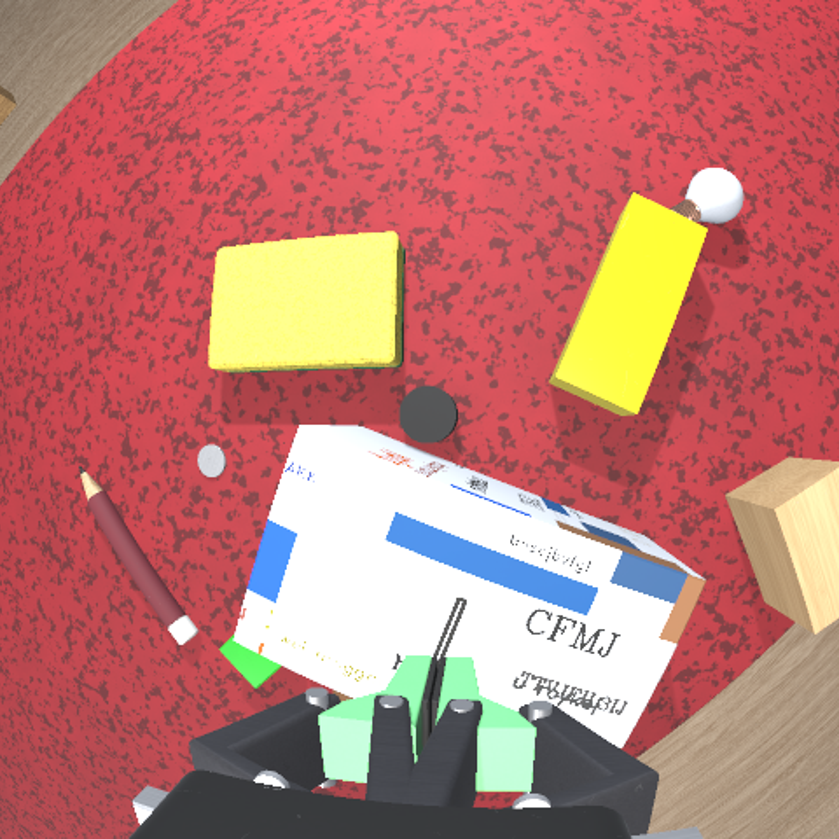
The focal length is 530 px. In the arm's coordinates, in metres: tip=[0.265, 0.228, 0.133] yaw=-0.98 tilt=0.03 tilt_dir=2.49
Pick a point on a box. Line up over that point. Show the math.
Box: pixel (458, 582)
Spot straight below the gripper: (456, 609)
Error right in the picture ≈ 0.001 m
Error up in the picture ≈ 0.010 m
Picture right, in the arm's axes = (cos(yaw), sin(yaw)) = (cos(-0.98), sin(-0.98)) = (0.557, -0.830)
Picture up, in the arm's axes = (-sin(yaw), cos(yaw)) = (0.830, 0.557)
Move = error right × picture right + error up × picture up = 0.001 × (0.557, -0.830) + 0.010 × (0.830, 0.557) = (0.009, 0.005) m
Target = tip + move = (0.265, 0.228) + (0.009, 0.005) = (0.274, 0.233) m
Distance to move = √(0.009² + 0.005²) = 0.010 m
Lined up before the move (within 0.02 m)? 0.010 < 0.02, so yes
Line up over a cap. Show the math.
Cap: pixel (429, 415)
Spot straight below the gripper: (456, 609)
Error right in the picture ≈ -0.020 m
Error up in the picture ≈ 0.070 m
Picture right, in the arm's axes = (cos(yaw), sin(yaw)) = (cos(-0.98), sin(-0.98)) = (0.557, -0.830)
Picture up, in the arm's axes = (-sin(yaw), cos(yaw)) = (0.830, 0.557)
Move = error right × picture right + error up × picture up = -0.020 × (0.557, -0.830) + 0.070 × (0.830, 0.557) = (0.047, 0.056) m
Target = tip + move = (0.265, 0.228) + (0.047, 0.056) = (0.312, 0.284) m
Distance to move = √(0.047² + 0.056²) = 0.073 m
Lined up before the move (within 0.02 m)? 0.073 ≥ 0.02, so no
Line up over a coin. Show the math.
Coin: pixel (212, 460)
Spot straight below the gripper: (456, 609)
Error right in the picture ≈ -0.147 m
Error up in the picture ≈ 0.043 m
Picture right, in the arm's axes = (cos(yaw), sin(yaw)) = (cos(-0.98), sin(-0.98)) = (0.557, -0.830)
Picture up, in the arm's axes = (-sin(yaw), cos(yaw)) = (0.830, 0.557)
Move = error right × picture right + error up × picture up = -0.147 × (0.557, -0.830) + 0.043 × (0.830, 0.557) = (-0.046, 0.146) m
Target = tip + move = (0.265, 0.228) + (-0.046, 0.146) = (0.219, 0.374) m
Distance to move = √((-0.046)² + 0.146²) = 0.153 m
Lined up before the move (within 0.02 m)? 0.153 ≥ 0.02, so no
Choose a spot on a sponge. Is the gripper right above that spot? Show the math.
Sponge: pixel (310, 305)
Spot straight below the gripper: (456, 609)
Error right in the picture ≈ -0.080 m
Error up in the picture ≈ 0.123 m
Picture right, in the arm's axes = (cos(yaw), sin(yaw)) = (cos(-0.98), sin(-0.98)) = (0.557, -0.830)
Picture up, in the arm's axes = (-sin(yaw), cos(yaw)) = (0.830, 0.557)
Move = error right × picture right + error up × picture up = -0.080 × (0.557, -0.830) + 0.123 × (0.830, 0.557) = (0.058, 0.135) m
Target = tip + move = (0.265, 0.228) + (0.058, 0.135) = (0.323, 0.363) m
Distance to move = √(0.058² + 0.135²) = 0.147 m
Lined up (within 0.02 m)? 0.147 ≥ 0.02, so no
